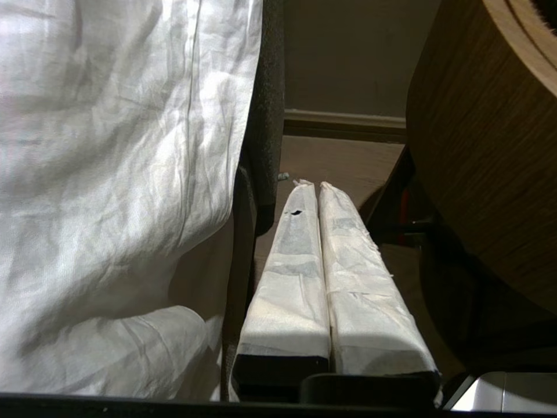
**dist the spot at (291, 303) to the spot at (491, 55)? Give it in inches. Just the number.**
8.4

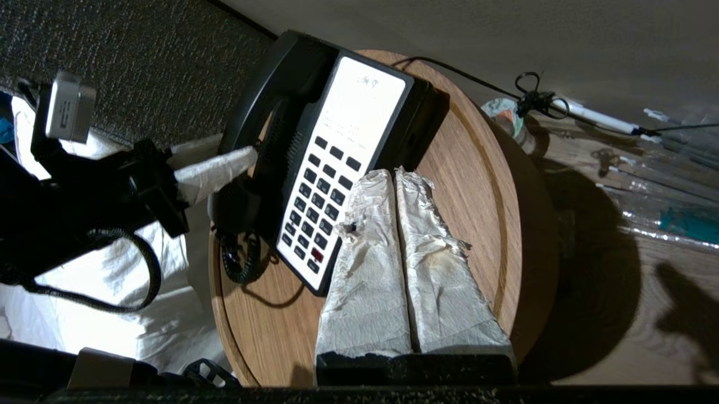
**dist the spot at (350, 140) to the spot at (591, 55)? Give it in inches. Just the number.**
13.2

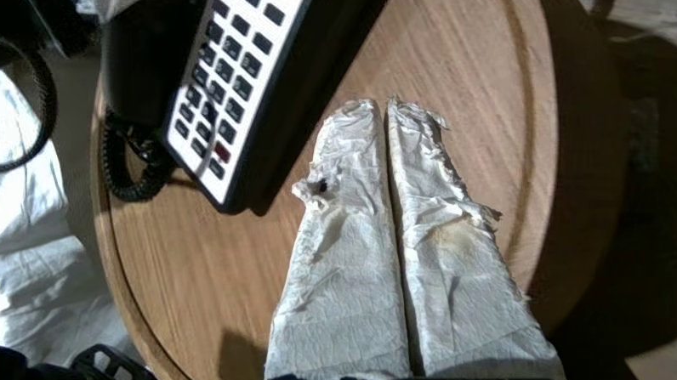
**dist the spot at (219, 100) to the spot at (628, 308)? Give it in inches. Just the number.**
26.3

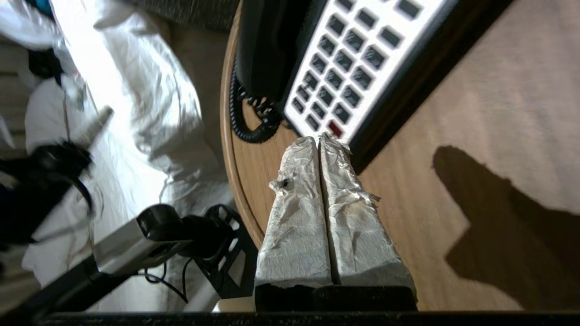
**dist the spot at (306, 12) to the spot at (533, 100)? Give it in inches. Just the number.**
6.1

